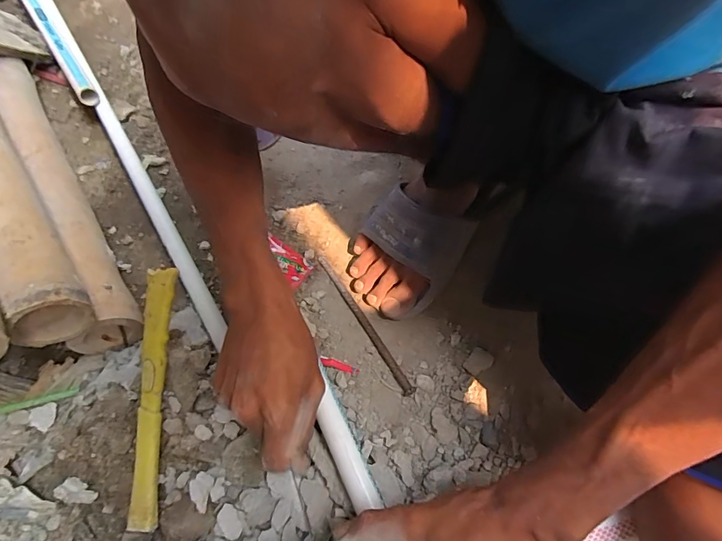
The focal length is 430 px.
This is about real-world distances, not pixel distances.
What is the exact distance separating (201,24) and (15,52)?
27.58 inches

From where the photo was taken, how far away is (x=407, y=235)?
1.576ft

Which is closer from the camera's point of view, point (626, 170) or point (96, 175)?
point (626, 170)

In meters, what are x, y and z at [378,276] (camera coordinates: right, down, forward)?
(0.020, 0.008, 0.492)

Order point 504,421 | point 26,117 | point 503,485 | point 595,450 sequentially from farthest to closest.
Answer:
point 26,117, point 504,421, point 503,485, point 595,450

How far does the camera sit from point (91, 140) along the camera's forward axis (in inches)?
25.51

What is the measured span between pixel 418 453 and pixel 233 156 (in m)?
0.327

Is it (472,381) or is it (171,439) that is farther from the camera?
(472,381)

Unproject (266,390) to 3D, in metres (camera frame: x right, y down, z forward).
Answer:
(-0.068, 0.088, 0.300)

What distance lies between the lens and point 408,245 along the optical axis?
0.478m

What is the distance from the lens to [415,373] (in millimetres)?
458

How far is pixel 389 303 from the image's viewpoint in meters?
0.482

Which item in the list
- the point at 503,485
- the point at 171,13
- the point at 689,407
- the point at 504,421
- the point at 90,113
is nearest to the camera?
the point at 171,13

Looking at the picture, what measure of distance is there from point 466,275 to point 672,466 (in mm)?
299

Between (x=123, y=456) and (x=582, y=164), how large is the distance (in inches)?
18.24

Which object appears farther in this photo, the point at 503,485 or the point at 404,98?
the point at 503,485

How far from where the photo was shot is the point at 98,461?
38.0 cm

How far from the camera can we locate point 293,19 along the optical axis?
166mm

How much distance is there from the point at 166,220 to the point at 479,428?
0.440m

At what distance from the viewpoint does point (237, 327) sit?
331 millimetres

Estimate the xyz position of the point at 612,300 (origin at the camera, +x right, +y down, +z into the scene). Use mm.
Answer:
(193, 24, 327)

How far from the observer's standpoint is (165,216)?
0.538 meters

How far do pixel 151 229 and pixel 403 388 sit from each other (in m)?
0.379
